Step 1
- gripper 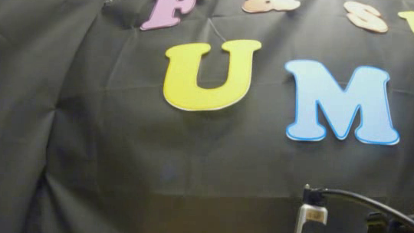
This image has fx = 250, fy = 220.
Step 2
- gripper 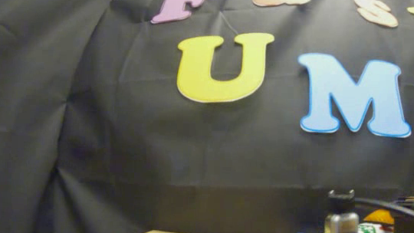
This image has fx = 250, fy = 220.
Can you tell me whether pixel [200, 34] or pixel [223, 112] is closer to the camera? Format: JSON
{"estimate": "pixel [223, 112]"}
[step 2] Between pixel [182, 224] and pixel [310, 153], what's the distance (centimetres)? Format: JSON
{"estimate_cm": 49.4}
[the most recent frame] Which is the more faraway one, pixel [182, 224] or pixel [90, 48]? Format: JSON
{"estimate": "pixel [90, 48]"}
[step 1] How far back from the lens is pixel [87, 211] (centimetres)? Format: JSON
{"estimate_cm": 75.6}
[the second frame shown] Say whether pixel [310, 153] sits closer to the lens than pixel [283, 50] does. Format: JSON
{"estimate": true}
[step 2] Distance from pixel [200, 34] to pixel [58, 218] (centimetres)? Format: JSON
{"estimate_cm": 97.2}
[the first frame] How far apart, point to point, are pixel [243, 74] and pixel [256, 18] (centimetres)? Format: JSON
{"estimate_cm": 34.6}
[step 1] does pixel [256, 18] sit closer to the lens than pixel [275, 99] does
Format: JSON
{"estimate": false}
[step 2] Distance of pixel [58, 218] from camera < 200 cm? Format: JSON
{"estimate": true}
